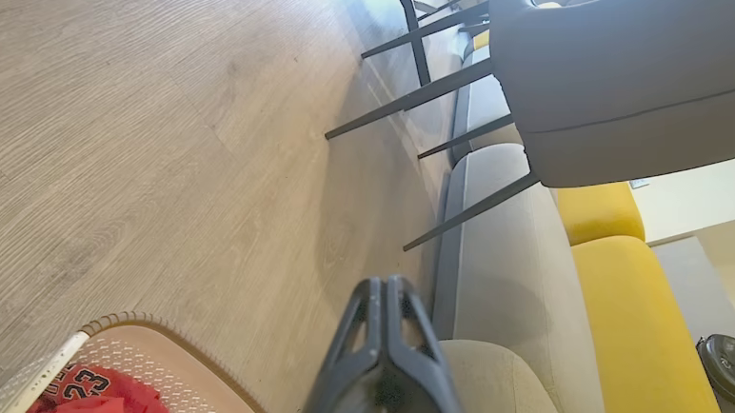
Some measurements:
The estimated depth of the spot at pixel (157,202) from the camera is 661mm.
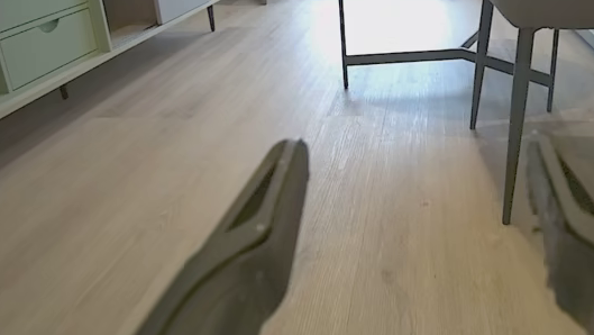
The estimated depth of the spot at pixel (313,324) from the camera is 978mm.
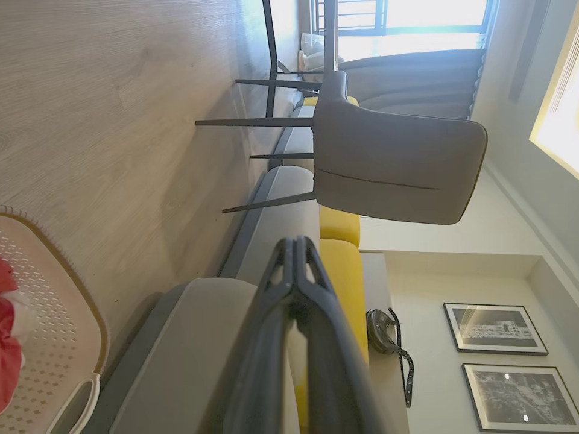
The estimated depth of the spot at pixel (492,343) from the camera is 2332mm.
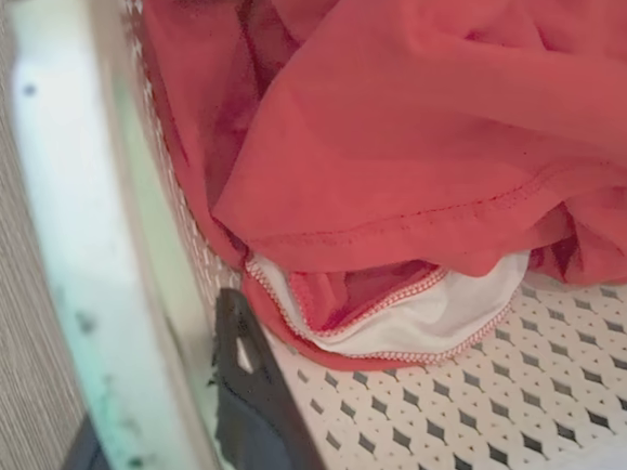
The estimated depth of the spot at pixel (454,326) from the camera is 191mm.
